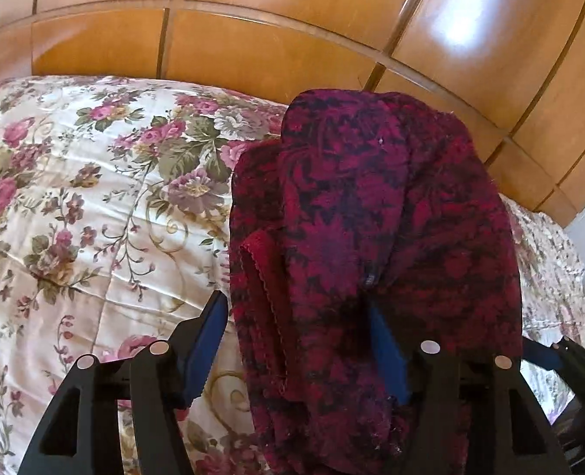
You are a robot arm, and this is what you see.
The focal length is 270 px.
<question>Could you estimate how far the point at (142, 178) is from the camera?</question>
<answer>23.5 cm</answer>
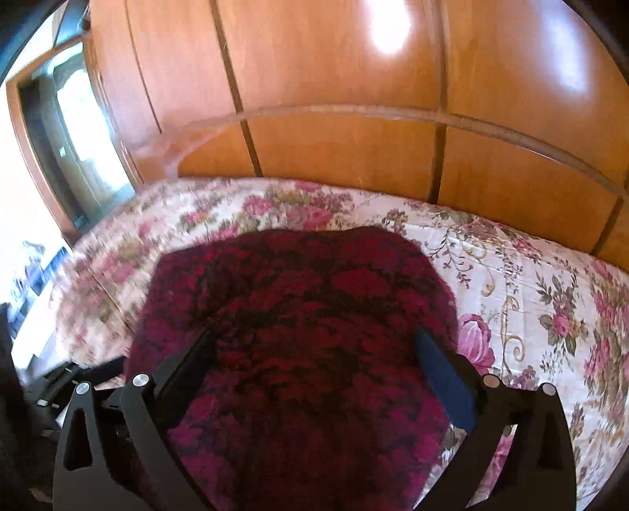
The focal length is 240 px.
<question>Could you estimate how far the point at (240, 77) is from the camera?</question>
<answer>36.3 cm</answer>
